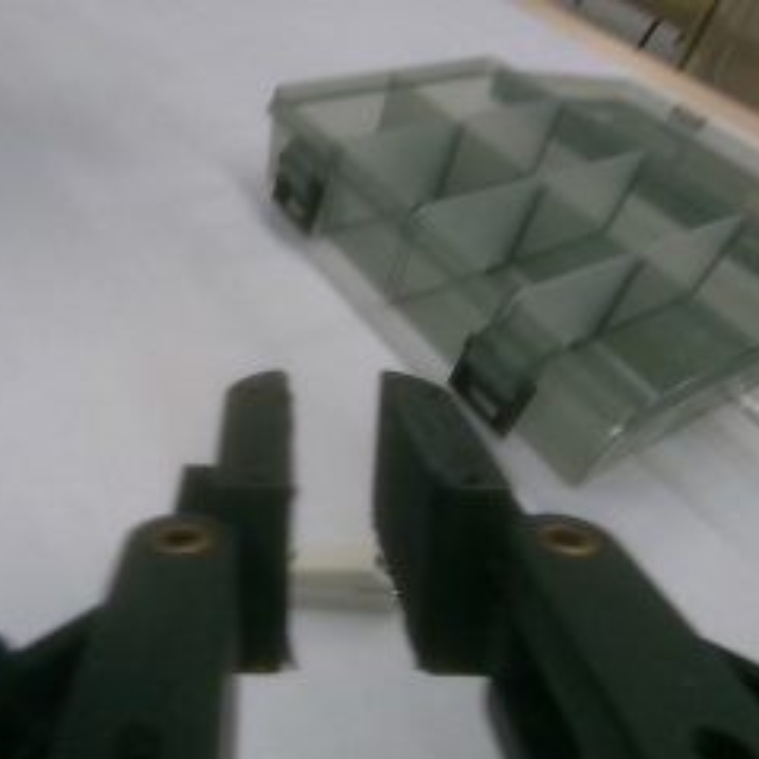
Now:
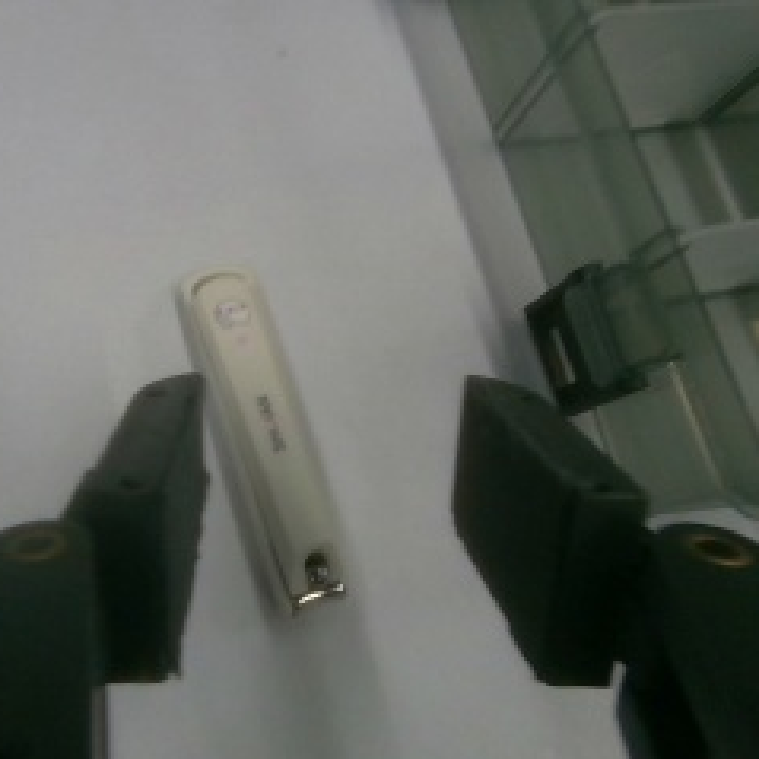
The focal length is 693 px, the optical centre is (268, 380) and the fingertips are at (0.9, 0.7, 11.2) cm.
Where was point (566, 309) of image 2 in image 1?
[471, 368]
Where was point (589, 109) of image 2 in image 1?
[443, 262]
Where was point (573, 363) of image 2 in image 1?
[491, 400]
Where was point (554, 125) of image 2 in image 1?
[424, 279]
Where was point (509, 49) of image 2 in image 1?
[374, 248]
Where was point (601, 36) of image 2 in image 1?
[427, 222]
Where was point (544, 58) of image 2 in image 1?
[399, 242]
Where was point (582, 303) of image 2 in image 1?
[477, 356]
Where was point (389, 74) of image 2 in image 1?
[309, 283]
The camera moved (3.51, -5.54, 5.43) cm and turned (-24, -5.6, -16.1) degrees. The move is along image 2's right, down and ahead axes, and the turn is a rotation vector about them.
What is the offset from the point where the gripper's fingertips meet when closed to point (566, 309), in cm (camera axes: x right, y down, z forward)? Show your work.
Match in image 1: (471, 368)
Lens distortion: small
Without the rotation = (471, 368) rotated by (24, 5.6, 16.1) degrees = (607, 133)
Parallax in y = 133 - 309 = -176 px
Pixels from centre = 133 - 380 = -247 px
Depth = (focal length × move down - pixels from centre × move ahead) / parallax = (693 × (-5.54) - (-247) × 5.43) / (-176) = (-3839.22 - (-1341.21)) / (-176) = -2498.01 / (-176) = 14.2 cm
Right of the camera = (x - centre x) × depth / focal length = (566 - 268) × 14.2 / 693 = 6.1 cm
Down from the camera = (y - centre y) × depth / focal length = (309 - 380) × 14.2 / 693 = -1.5 cm
Offset = (right, down, depth) - fingertips = (6.1, -1.5, 14.2) - (0.9, 0.7, 11.2) = (5.2, -2.2, 3.0) cm
Between the fingers? no
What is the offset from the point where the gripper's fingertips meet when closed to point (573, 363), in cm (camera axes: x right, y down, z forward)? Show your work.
Match in image 1: (491, 400)
Lens distortion: small
Without the rotation = (491, 400) rotated by (24, 5.6, 16.1) degrees = (612, 175)
Parallax in y = 175 - 363 = -188 px
Pixels from centre = 175 - 380 = -205 px
Depth = (focal length × move down - pixels from centre × move ahead) / parallax = (693 × (-5.54) - (-205) × 5.43) / (-188) = (-3839.22 - (-1113.15)) / (-188) = -2726.07 / (-188) = 14.5 cm
Right of the camera = (x - centre x) × depth / focal length = (573 - 268) × 14.5 / 693 = 6.4 cm
Down from the camera = (y - centre y) × depth / focal length = (363 - 380) × 14.5 / 693 = -0.4 cm
Offset = (right, down, depth) - fingertips = (6.4, -0.4, 14.5) - (0.9, 0.7, 11.2) = (5.5, -1.1, 3.3) cm
Between the fingers? no
